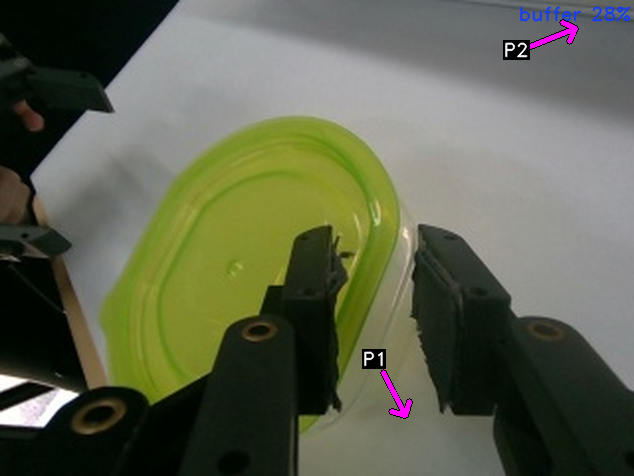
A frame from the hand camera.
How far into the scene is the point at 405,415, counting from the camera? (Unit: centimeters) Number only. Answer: 14.3
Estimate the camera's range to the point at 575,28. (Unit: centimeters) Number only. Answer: 16.6
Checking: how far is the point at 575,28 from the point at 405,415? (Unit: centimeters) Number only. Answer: 16.3
